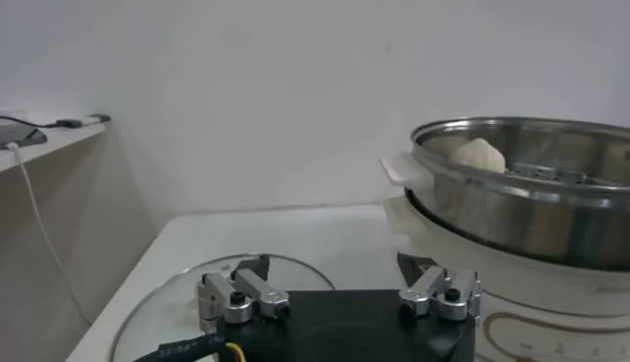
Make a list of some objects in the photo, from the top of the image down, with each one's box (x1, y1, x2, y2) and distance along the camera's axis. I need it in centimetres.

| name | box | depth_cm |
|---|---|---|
| stainless steel steamer pot | [381, 117, 630, 271] | 25.5 |
| black electronic device | [0, 123, 47, 150] | 47.0 |
| white wall shelf | [0, 124, 105, 172] | 50.0 |
| white steamed bun | [449, 138, 506, 173] | 45.4 |
| white electric cooker | [384, 196, 630, 362] | 30.3 |
| glass pot lid | [110, 254, 334, 362] | 43.5 |

